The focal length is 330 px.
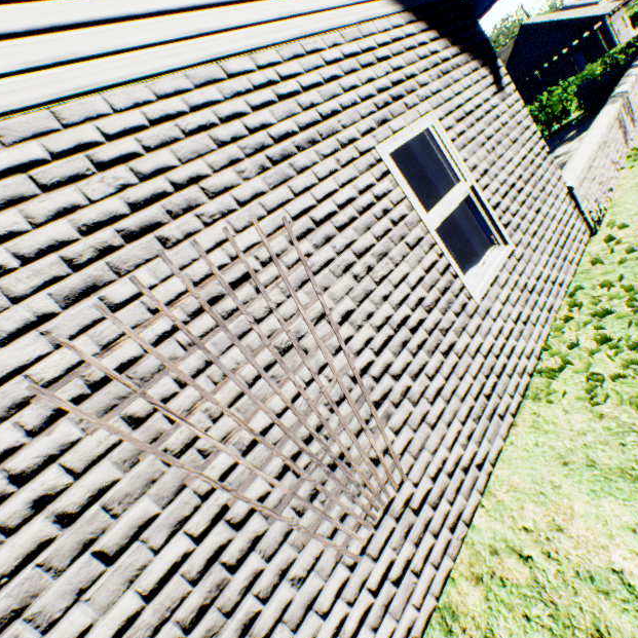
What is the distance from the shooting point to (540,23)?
31.8 meters

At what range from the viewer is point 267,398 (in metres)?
1.78

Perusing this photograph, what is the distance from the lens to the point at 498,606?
1.89 meters

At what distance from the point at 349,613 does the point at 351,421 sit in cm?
100

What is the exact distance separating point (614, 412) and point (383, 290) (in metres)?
1.88

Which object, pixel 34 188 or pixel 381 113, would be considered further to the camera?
pixel 381 113

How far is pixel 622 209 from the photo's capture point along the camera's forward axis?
187 inches

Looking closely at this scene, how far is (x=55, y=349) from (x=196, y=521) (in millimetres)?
975

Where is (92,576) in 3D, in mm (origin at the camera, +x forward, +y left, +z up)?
(1304, 889, -1015)

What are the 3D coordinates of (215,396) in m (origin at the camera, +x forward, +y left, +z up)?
(1.66, 0.52, -0.39)

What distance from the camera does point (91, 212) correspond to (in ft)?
5.04

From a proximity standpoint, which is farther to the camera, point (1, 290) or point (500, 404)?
point (500, 404)

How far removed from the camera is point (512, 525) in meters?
2.21

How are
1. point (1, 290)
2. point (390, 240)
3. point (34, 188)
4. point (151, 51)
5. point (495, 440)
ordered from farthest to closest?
point (495, 440) → point (390, 240) → point (151, 51) → point (34, 188) → point (1, 290)

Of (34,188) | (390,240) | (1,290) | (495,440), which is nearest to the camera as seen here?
(1,290)

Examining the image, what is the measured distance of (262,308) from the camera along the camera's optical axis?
1881mm

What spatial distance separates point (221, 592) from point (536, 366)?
3283 millimetres

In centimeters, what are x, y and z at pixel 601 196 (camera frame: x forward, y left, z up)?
(502, -434, 188)

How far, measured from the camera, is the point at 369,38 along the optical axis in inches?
113

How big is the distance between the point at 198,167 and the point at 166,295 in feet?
2.51

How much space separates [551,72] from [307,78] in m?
46.3

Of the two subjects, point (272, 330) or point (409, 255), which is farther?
point (409, 255)

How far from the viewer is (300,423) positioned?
6.07 ft
